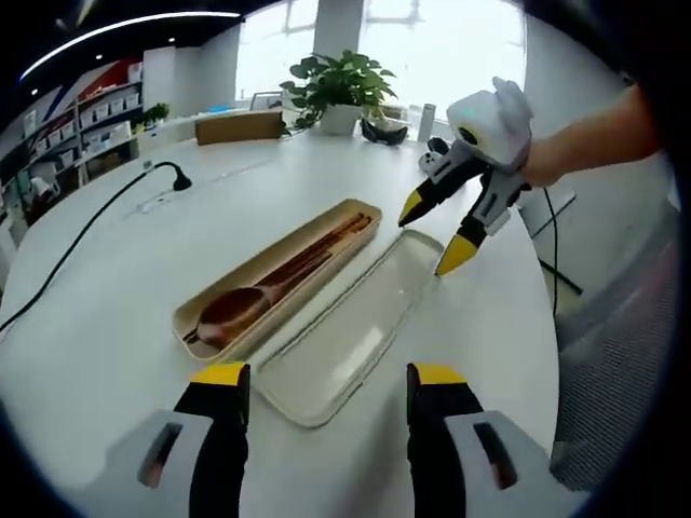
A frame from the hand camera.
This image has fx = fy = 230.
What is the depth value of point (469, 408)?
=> 59 millimeters
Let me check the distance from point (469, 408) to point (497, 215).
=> 181 millimeters
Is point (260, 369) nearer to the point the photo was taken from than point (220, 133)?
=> Yes
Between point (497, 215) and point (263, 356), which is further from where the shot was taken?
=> Point (497, 215)
